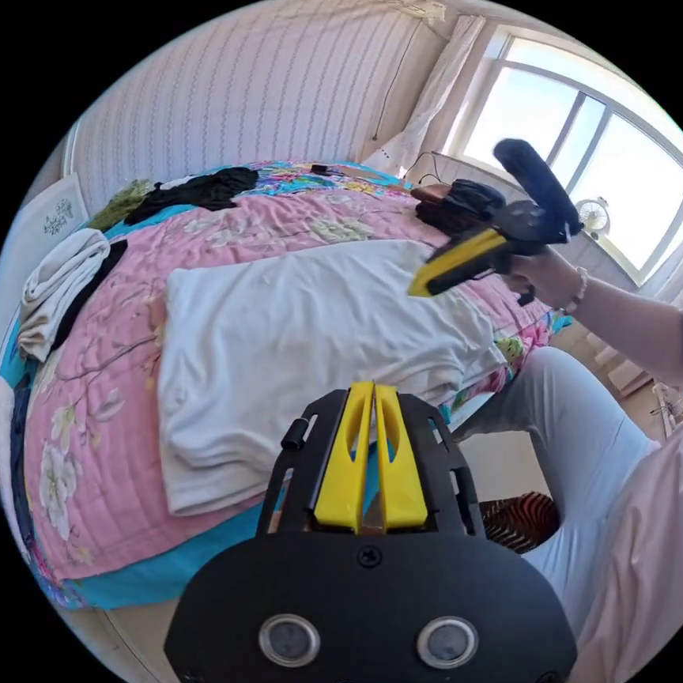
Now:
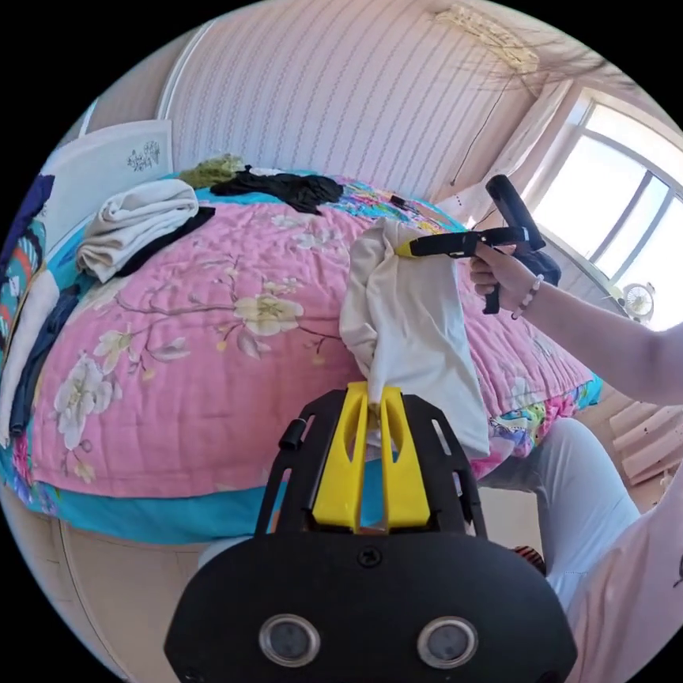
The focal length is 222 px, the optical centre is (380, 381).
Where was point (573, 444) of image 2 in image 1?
[556, 373]
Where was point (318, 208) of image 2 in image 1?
[232, 200]
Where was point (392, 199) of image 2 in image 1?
[313, 169]
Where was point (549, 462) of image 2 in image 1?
[535, 397]
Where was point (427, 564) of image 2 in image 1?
on the gripper
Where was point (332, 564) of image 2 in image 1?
on the gripper
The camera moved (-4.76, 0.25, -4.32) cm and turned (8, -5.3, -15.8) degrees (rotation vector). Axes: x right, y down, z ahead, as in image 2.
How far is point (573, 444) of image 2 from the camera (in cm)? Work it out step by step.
Same point in image 1: (556, 373)
Lens distortion: too large to triangulate
Depth by eye ≈ 42.3 cm
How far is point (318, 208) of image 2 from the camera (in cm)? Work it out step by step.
Same point in image 1: (232, 200)
Lens distortion: too large to triangulate
Depth by eye ≈ 71.6 cm
